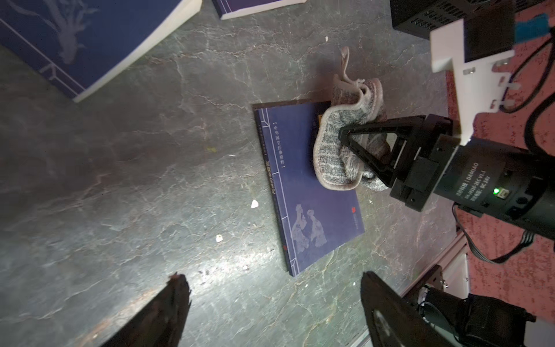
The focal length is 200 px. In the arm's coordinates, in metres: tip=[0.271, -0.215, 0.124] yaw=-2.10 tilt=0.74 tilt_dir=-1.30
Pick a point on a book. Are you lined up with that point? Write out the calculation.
Book: pixel (312, 195)
Where the gripper would land if it went straight down: (212, 231)
Offset right in the picture ≈ 0.122 m
Offset up in the picture ≈ 0.029 m
Picture right, in the arm's axes = (cos(yaw), sin(yaw)) = (cos(-2.10), sin(-2.10)) = (-0.505, -0.863)
Picture up, in the arm's axes = (-sin(yaw), cos(yaw)) = (0.863, -0.505)
Move = offset right × picture right + offset up × picture up = 0.122 × (-0.505, -0.863) + 0.029 × (0.863, -0.505) = (-0.037, -0.120) m
Goal = tip + move = (0.271, -0.215) + (-0.037, -0.120) = (0.234, -0.335) m
Distance to move = √((-0.037)² + (-0.120)²) = 0.126 m
Lined up (within 0.02 m)? 0.126 ≥ 0.02, so no
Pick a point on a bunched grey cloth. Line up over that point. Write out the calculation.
Bunched grey cloth: pixel (330, 153)
Where the gripper would land if it went straight down: (212, 231)
Offset right in the picture ≈ 0.128 m
Offset up in the picture ≈ 0.076 m
Picture right, in the arm's axes = (cos(yaw), sin(yaw)) = (cos(-2.10), sin(-2.10)) = (-0.505, -0.863)
Picture up, in the arm's axes = (-sin(yaw), cos(yaw)) = (0.863, -0.505)
Move = offset right × picture right + offset up × picture up = 0.128 × (-0.505, -0.863) + 0.076 × (0.863, -0.505) = (0.001, -0.149) m
Goal = tip + move = (0.271, -0.215) + (0.001, -0.149) = (0.272, -0.364) m
Distance to move = √(0.001² + (-0.149)²) = 0.149 m
Lined up to begin with (within 0.02 m)? 0.149 ≥ 0.02, so no
